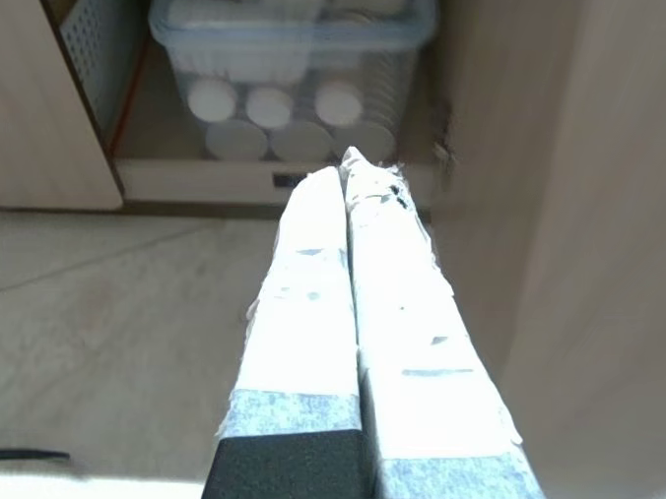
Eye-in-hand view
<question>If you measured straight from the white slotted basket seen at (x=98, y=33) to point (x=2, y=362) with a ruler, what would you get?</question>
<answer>Approximately 16.8 inches</answer>
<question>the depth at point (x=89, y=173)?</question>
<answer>Approximately 30.1 inches</answer>
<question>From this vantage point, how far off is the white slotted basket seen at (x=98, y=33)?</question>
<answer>Approximately 30.3 inches</answer>
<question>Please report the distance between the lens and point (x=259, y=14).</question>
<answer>Approximately 26.8 inches</answer>
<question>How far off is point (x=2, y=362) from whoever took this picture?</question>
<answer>Approximately 30.1 inches</answer>
